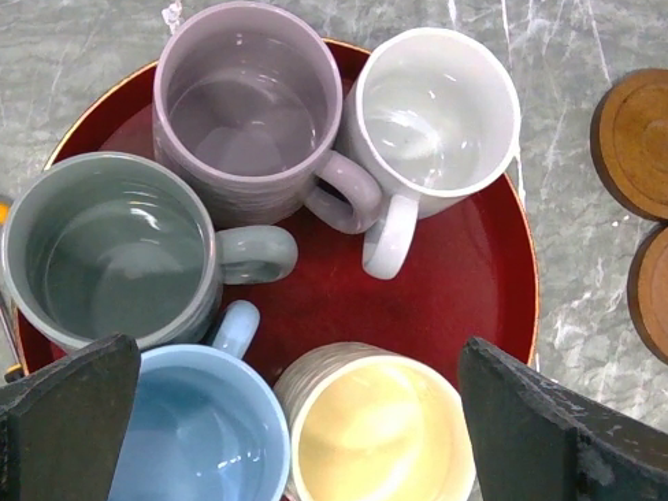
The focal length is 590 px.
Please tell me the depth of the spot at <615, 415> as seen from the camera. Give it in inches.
3.8 in
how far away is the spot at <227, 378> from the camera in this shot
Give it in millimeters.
281 mm
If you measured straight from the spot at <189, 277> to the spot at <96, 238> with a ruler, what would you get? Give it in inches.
2.2 in
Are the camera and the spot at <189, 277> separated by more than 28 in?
no
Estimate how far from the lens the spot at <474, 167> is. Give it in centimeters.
32.3 cm
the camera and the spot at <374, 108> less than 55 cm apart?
yes
